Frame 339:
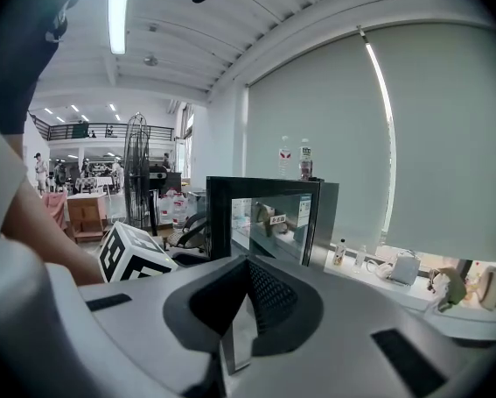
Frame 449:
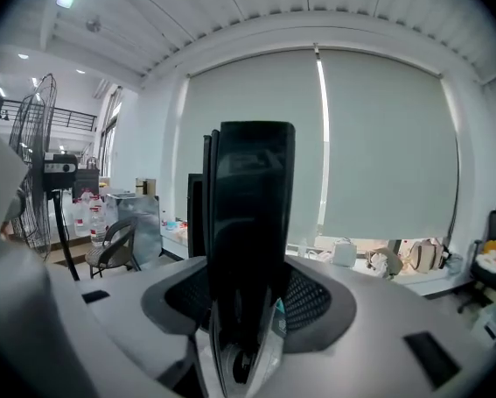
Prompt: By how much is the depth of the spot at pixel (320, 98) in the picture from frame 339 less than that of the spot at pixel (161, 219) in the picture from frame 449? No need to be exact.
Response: 0.5 m.

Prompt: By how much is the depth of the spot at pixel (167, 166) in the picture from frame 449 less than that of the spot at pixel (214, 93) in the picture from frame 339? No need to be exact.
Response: 0.7 m.

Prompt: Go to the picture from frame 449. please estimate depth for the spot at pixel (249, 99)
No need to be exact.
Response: Approx. 1.2 m.

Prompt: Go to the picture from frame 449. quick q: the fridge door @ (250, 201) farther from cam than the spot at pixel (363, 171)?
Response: Nope.

